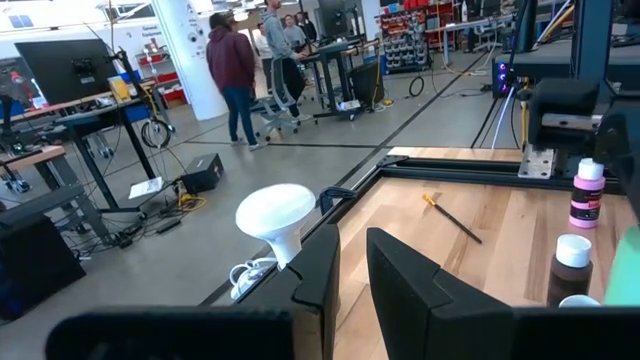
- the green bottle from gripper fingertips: 22 cm
